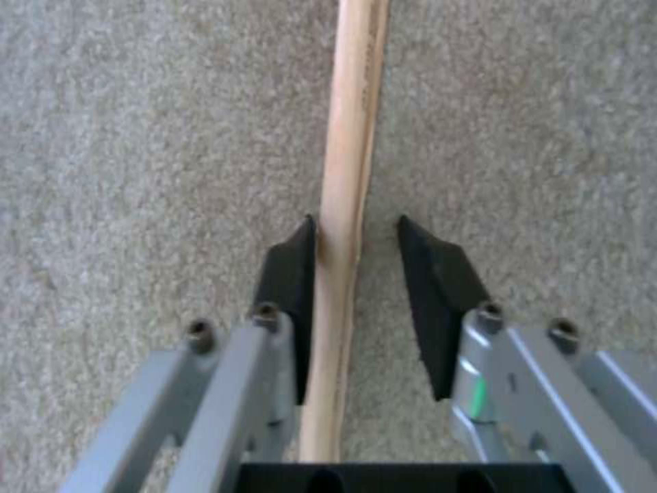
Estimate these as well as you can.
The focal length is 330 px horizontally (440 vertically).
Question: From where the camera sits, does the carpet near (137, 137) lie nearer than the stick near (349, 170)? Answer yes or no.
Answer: No

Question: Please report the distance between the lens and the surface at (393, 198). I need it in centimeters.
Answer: 13.2

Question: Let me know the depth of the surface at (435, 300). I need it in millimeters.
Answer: 90

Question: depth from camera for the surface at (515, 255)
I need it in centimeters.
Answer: 12.4

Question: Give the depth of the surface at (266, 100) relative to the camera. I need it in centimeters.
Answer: 14.2

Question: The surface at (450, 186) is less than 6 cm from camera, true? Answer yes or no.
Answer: No

